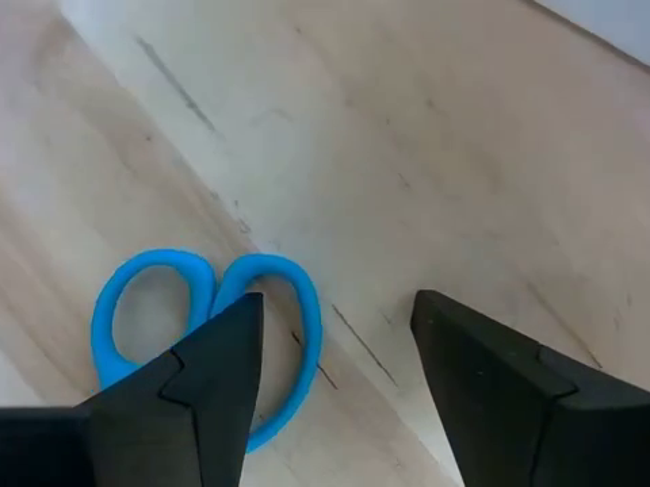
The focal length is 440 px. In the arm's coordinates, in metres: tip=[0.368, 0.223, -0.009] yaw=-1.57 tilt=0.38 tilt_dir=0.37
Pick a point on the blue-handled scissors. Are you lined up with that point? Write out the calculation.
Blue-handled scissors: at (201, 287)
Spot straight below the gripper: (350, 315)
Offset right in the picture ≈ -0.036 m
Offset up in the picture ≈ 0.007 m
Picture right, in the arm's axes = (cos(yaw), sin(yaw)) = (cos(-1.57), sin(-1.57)) = (0.001, -1.000)
Picture up, in the arm's axes = (-sin(yaw), cos(yaw)) = (1.000, 0.001)
Move = offset right · picture right + offset up · picture up = -0.036 · (0.001, -1.000) + 0.007 · (1.000, 0.001) = (0.007, 0.036) m
New position = tip + move = (0.368, 0.223) + (0.007, 0.036) = (0.375, 0.259) m
Length of the move = √(0.007² + 0.036²) = 0.037 m
Lined up (within 0.02 m)? 0.037 ≥ 0.02, so no
